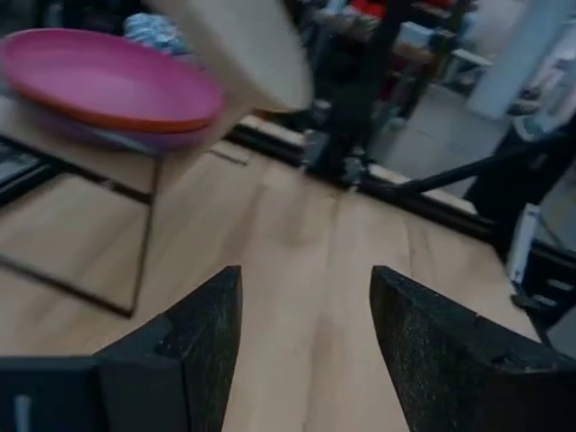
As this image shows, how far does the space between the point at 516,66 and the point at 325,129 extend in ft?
14.277

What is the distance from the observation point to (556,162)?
0.728 m

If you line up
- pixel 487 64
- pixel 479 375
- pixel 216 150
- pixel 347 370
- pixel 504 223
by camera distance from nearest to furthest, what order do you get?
1. pixel 479 375
2. pixel 347 370
3. pixel 216 150
4. pixel 504 223
5. pixel 487 64

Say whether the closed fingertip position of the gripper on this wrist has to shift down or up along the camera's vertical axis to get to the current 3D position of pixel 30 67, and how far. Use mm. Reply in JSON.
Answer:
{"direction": "up", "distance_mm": 142}

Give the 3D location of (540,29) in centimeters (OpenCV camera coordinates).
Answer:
(254.5, -188.2, 396.4)

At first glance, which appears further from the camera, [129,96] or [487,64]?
[487,64]

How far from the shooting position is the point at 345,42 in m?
2.505

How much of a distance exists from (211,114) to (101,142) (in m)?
0.101

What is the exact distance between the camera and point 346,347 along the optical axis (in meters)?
0.440

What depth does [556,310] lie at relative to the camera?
85.4cm

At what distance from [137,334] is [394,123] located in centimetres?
362.3

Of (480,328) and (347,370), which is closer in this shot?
(480,328)

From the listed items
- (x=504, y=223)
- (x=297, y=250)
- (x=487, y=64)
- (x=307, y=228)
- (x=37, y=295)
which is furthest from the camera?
(x=487, y=64)

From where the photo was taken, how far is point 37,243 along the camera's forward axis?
0.407 m

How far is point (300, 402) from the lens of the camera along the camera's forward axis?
0.363 meters

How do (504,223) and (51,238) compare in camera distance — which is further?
(504,223)

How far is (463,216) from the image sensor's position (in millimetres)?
852

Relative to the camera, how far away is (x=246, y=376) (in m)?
0.366

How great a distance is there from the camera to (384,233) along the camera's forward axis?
0.696 metres

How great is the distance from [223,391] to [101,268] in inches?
14.76

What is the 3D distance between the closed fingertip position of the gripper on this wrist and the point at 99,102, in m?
0.310

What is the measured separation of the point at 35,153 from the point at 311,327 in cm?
32.4

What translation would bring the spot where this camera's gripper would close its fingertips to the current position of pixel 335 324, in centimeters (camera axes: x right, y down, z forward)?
(4.9, 10.9, 35.3)

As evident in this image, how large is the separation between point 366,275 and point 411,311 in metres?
0.500

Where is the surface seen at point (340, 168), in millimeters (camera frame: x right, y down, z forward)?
(105, -96, 792)

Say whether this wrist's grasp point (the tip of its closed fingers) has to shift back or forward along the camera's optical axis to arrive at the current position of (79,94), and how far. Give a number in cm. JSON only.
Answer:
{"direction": "forward", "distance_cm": 21.7}

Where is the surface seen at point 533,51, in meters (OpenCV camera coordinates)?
(2.527, -1.700, 4.048)
